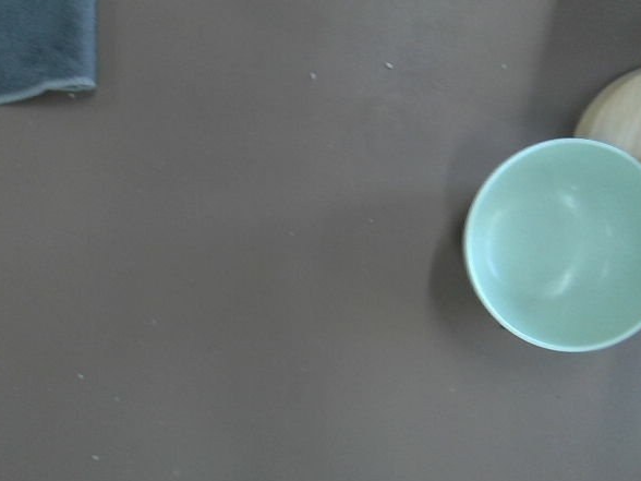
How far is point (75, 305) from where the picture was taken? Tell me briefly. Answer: Around 35.4 centimetres.
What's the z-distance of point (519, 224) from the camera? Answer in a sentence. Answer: I'd estimate 35.4 centimetres.
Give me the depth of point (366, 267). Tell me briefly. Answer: 36.1 centimetres from the camera.
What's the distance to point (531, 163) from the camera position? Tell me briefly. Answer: Around 33.6 centimetres.
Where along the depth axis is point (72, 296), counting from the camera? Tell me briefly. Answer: Close to 35.4 centimetres.
